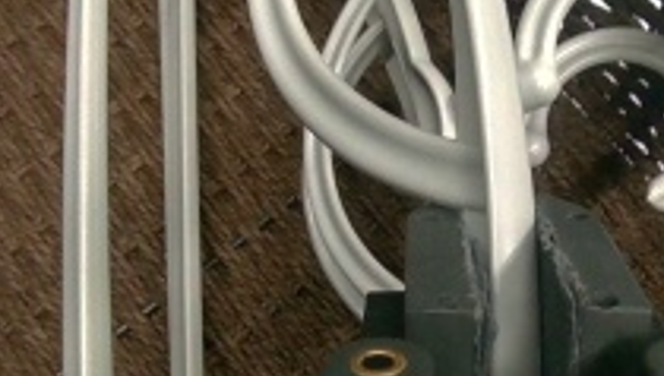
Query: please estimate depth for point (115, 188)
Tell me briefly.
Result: Depth: 26.7 cm.
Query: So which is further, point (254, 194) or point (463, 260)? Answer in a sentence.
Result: Point (254, 194) is the more distant one.
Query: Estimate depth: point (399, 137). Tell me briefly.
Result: Looks like 11.0 cm.
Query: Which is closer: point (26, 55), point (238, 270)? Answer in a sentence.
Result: The nearer one is point (238, 270).
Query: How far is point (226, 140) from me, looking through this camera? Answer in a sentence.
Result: Point (226, 140) sits about 26.9 cm away.
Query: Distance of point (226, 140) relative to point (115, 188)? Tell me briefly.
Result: Approximately 4.3 cm.
